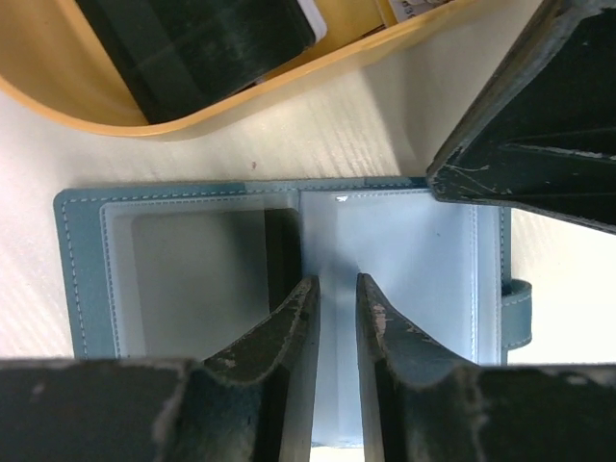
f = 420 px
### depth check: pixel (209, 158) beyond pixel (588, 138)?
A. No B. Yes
B. Yes

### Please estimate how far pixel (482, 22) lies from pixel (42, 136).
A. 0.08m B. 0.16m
B. 0.16m

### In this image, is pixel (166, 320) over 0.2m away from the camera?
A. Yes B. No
B. No

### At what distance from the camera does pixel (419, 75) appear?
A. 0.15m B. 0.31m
A. 0.15m

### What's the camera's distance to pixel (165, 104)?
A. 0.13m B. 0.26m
A. 0.13m

